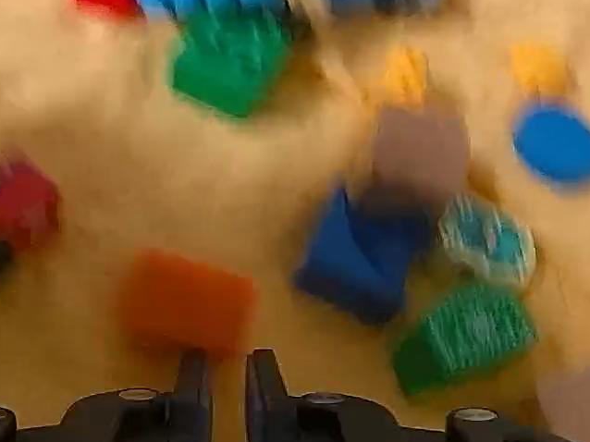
[request] will need to grip the orange block seen at (173, 301), how wide is it
Report lengths in cm. Tell me briefly.
[reply] The orange block seen at (173, 301): about 2.2 cm.
[request] Work out how long the orange block seen at (173, 301) is. Report lengths in cm. Tell me briefly.
[reply] Around 3.4 cm long.
